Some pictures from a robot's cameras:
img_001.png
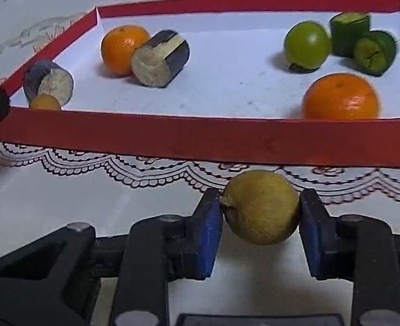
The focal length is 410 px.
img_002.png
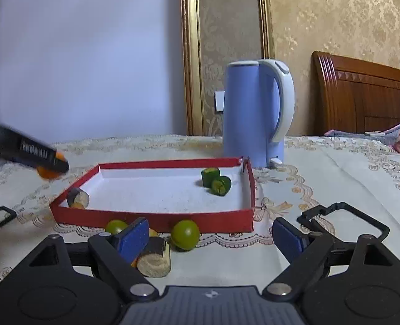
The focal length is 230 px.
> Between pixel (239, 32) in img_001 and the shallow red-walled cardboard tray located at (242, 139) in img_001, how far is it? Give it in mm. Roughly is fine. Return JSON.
{"value_mm": 181}
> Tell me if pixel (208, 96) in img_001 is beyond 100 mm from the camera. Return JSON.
{"value": true}
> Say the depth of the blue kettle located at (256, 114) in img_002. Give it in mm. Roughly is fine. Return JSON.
{"value_mm": 469}
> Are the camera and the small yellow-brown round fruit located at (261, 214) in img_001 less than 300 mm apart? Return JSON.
{"value": true}
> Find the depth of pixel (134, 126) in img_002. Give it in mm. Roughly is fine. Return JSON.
{"value_mm": 1134}
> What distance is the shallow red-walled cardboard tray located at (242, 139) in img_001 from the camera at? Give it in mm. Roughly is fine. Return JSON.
{"value_mm": 217}
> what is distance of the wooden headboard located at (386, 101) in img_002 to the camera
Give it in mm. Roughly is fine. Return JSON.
{"value_mm": 969}
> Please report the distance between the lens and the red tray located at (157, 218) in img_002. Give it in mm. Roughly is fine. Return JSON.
{"value_mm": 289}
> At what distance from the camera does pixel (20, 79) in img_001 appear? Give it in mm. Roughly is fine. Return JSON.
{"value_mm": 311}
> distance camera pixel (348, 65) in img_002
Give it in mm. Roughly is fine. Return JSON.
{"value_mm": 961}
